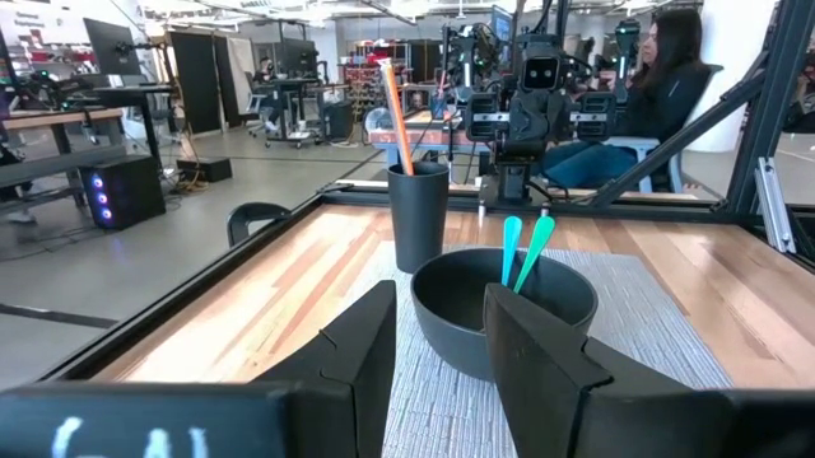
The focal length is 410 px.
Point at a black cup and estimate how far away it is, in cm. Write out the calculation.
Position in the image: (417, 191)
Edges: (392, 217), (445, 217)
Size in the image = 445 - 392 = 53 px
Real size ≈ 6.5 cm
Distance = focal length × real size / size in the image = 410 × 6.5 / 53 = 50.3 cm
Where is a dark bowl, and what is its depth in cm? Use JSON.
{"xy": [448, 284], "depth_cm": 40.5}
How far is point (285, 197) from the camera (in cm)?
326.2
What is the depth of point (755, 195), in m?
0.667
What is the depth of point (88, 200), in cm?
271.9
